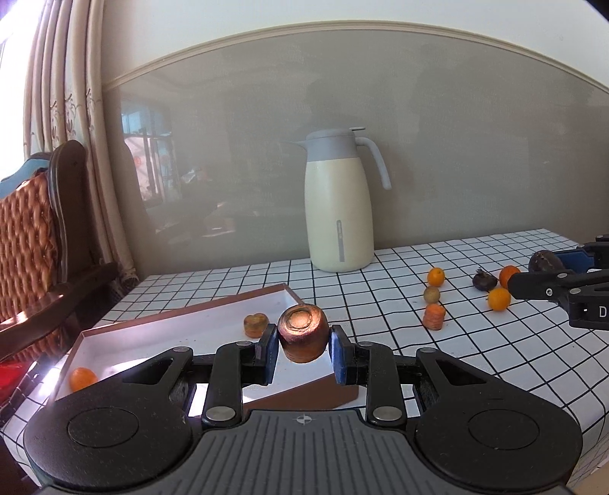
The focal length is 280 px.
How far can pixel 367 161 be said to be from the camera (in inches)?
23.92

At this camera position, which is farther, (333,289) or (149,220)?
(149,220)

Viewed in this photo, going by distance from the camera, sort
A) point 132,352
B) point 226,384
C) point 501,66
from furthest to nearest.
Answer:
1. point 501,66
2. point 132,352
3. point 226,384

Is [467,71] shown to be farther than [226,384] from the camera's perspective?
Yes

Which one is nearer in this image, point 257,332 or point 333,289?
point 257,332

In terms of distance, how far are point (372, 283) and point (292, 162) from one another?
1.072ft

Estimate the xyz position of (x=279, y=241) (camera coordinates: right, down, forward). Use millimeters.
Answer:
(-61, -53, 681)

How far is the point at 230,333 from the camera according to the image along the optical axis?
0.386 meters

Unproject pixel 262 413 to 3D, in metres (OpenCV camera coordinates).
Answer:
(-0.010, 0.036, 0.061)

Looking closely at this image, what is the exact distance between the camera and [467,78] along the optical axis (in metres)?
0.530

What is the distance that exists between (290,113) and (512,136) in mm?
610

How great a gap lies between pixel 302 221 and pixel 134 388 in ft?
2.024

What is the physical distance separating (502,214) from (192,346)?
80.4 cm

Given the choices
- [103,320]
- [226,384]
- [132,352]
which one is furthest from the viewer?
[103,320]

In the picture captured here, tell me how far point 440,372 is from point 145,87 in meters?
0.814

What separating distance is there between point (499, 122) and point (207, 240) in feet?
2.760

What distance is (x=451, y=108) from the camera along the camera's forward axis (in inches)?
22.21

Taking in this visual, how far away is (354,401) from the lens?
9.96 inches

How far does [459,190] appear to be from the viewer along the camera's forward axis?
0.633m

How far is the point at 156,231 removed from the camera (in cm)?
67.4

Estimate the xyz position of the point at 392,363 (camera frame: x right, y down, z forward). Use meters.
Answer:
(0.029, 0.033, 0.087)

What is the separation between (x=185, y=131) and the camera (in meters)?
0.593

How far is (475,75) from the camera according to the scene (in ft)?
1.720
